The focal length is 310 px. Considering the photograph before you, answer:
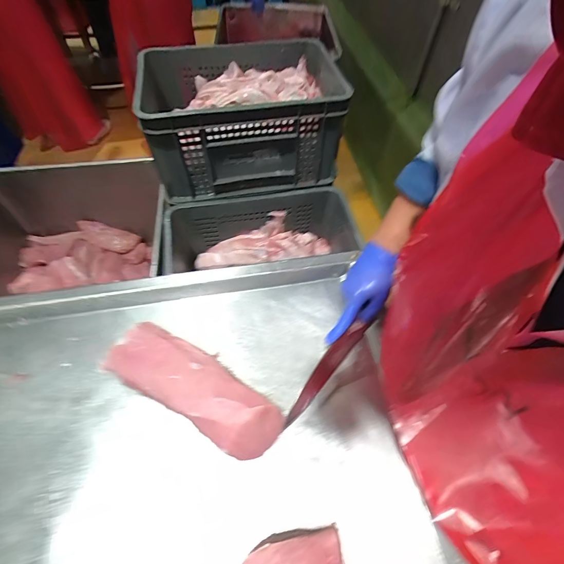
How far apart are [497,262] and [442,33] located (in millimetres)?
1800

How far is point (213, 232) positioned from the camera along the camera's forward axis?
37.71 inches

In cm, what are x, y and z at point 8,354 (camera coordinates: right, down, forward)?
(-47.2, 12.6, 54.3)

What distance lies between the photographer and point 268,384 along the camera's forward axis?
538mm

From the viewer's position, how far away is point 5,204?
3.612ft

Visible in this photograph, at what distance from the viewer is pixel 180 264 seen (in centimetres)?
97.8

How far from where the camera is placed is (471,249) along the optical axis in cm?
27.4

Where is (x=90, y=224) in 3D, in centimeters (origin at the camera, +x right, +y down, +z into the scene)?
(-77.5, -23.4, 127.5)

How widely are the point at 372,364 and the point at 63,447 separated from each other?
50.8 cm

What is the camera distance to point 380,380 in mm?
542

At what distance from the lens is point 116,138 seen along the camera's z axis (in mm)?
1974

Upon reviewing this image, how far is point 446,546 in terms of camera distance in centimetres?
41.6

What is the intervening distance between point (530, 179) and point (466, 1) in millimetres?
1733

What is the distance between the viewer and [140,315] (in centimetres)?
58.4

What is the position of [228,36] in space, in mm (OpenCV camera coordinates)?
(-351, -1607, 2057)

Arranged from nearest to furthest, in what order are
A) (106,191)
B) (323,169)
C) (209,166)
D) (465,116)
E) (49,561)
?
1. (465,116)
2. (49,561)
3. (209,166)
4. (323,169)
5. (106,191)

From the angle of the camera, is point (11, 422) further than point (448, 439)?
Yes

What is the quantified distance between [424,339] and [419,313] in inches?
1.15

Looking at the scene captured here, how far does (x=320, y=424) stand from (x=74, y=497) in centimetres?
36.9

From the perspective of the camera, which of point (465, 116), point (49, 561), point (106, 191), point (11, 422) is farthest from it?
point (106, 191)

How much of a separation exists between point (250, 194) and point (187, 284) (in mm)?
404

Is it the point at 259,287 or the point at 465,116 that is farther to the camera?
the point at 259,287

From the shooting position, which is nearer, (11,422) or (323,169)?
(11,422)
